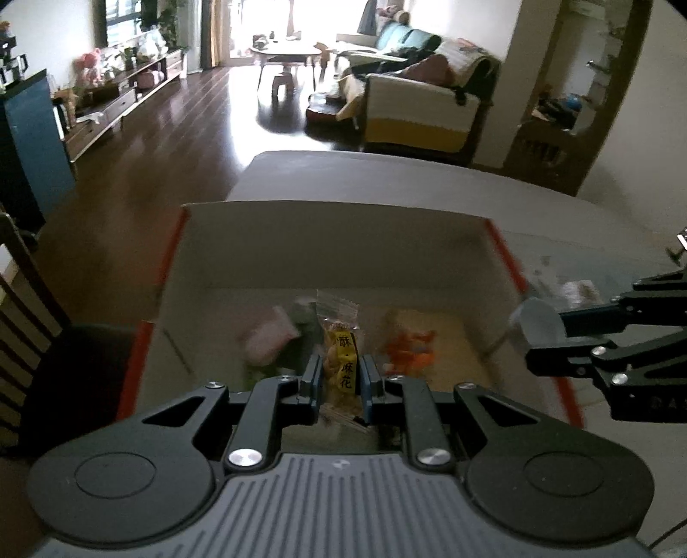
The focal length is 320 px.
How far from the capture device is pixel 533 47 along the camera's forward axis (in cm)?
134.5

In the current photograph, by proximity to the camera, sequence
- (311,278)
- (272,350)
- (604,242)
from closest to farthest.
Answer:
(272,350)
(311,278)
(604,242)

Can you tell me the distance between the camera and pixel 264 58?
2.46m

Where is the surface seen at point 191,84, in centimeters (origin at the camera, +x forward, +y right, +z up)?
(300.2, -180.0, 244.9)

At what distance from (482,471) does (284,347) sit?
209 millimetres

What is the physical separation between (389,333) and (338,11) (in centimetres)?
479.3

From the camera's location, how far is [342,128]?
2.35m

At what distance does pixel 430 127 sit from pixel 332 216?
1.82 m

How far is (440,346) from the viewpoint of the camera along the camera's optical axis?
0.26 meters

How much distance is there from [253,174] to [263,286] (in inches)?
9.07

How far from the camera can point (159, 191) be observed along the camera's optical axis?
162.6 centimetres

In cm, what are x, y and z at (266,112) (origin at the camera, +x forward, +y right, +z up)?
(246.8, -64.9, 153.4)

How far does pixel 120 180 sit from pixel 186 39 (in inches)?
111.92

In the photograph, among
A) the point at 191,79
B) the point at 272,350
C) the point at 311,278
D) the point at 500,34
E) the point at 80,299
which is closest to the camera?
the point at 272,350

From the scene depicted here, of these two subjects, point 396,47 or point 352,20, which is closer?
point 396,47

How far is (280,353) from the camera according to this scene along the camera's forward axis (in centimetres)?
24.7

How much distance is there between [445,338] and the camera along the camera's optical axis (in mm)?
272

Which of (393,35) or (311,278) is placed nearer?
(311,278)

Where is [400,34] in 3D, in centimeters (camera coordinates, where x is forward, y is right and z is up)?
(267.5, 66.3, 278.2)

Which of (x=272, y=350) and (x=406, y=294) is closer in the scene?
(x=272, y=350)

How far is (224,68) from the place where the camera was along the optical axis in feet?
11.73

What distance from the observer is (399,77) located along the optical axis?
1.74m

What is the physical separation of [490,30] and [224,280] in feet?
8.03
